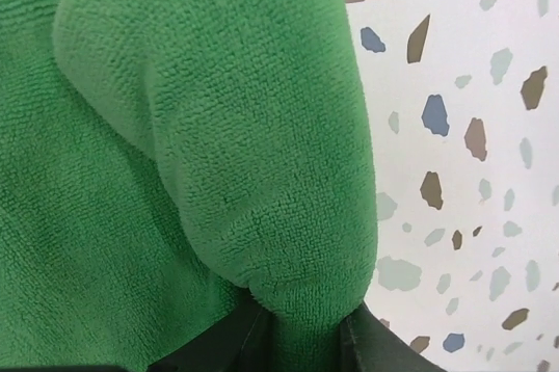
(1) Horizontal alignment with the green towel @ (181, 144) requires moving which way, left or right?
A) right
B) left
Solution: B
